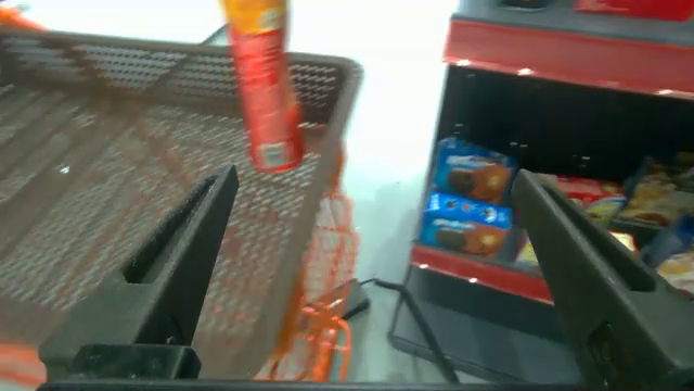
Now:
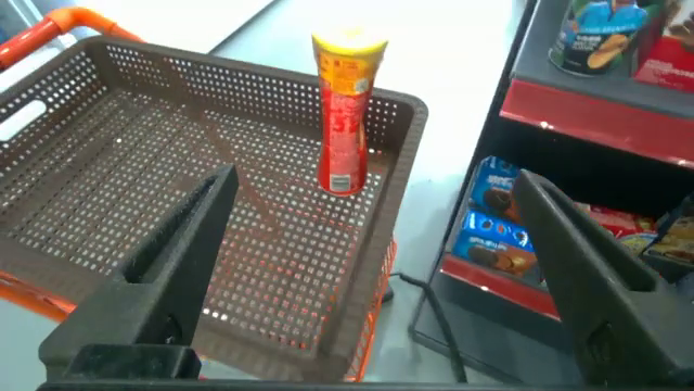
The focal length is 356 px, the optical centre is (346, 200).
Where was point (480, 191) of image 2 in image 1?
[443, 174]
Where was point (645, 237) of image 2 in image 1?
[612, 201]
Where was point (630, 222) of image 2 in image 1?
[596, 187]
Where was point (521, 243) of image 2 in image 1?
[488, 220]
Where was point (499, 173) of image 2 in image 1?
[459, 152]
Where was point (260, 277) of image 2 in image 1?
hidden
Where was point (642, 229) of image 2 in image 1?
[609, 194]
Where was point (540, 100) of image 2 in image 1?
[482, 39]
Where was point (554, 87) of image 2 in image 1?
[495, 23]
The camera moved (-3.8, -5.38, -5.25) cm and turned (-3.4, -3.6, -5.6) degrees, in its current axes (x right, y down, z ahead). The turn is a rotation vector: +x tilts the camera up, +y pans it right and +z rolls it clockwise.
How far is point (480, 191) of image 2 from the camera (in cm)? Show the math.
Match in image 1: (443, 174)
Lens distortion: small
Without the rotation = (443, 174) rotated by (3.4, 3.6, 5.6) degrees = (471, 163)
Disparity in y = 163 − 191 = -28 px
Pixels from centre = 163 − 200 = -37 px
Depth = (focal length × move down − pixels from centre × move ahead) ÷ disparity = (356 × (-5.38) − (-37) × (-5.25)) ÷ (-28) = (-1915.28 − 194.25) ÷ (-28) = -2109.53 ÷ (-28) = 75.3 cm
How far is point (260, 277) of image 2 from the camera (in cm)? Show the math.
Match in image 1: hidden, so can't triangulate
Estimated depth ≈ 39.8 cm
